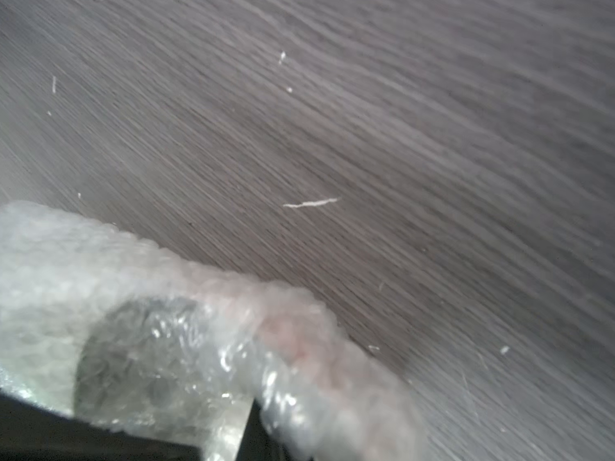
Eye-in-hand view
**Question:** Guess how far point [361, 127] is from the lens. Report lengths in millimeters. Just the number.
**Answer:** 105

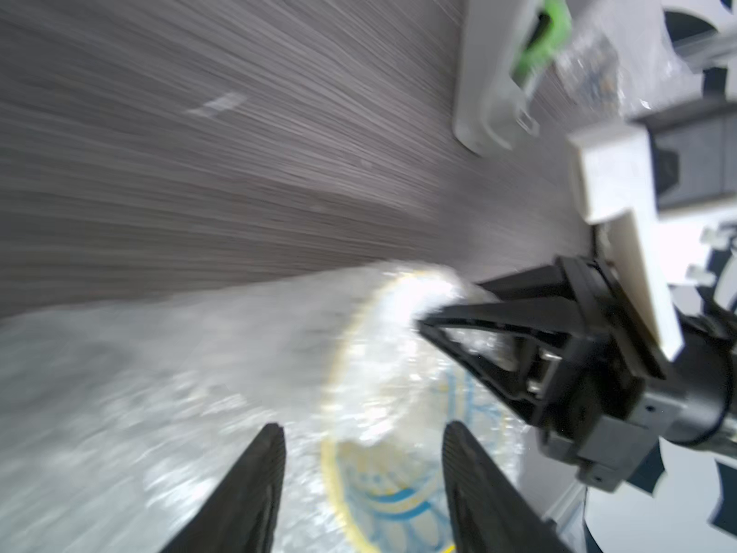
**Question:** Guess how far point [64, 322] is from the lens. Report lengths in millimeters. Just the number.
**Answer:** 98

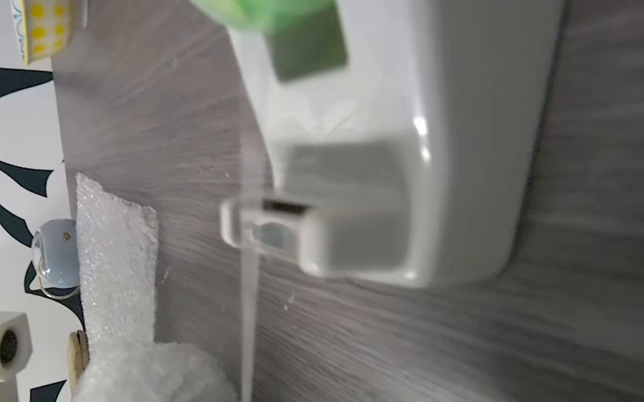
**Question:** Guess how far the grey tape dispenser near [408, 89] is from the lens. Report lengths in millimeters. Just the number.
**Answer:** 68

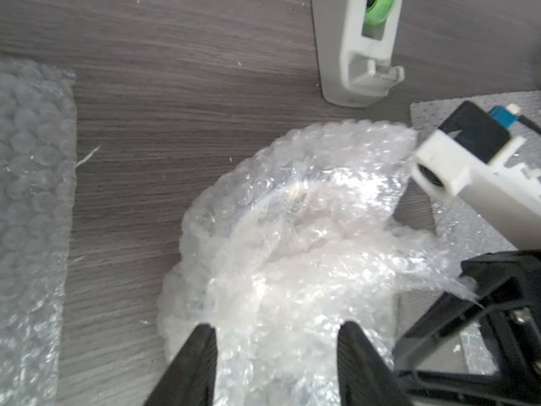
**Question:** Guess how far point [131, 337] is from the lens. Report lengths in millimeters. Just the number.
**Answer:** 170

